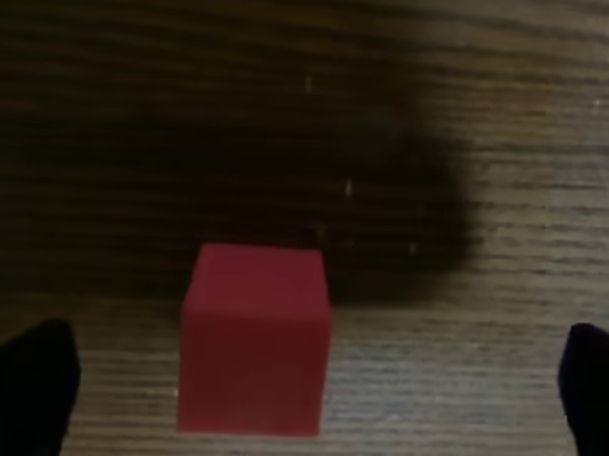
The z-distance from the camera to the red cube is 3.8 inches.
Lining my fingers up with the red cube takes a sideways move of 0.4 inches left.
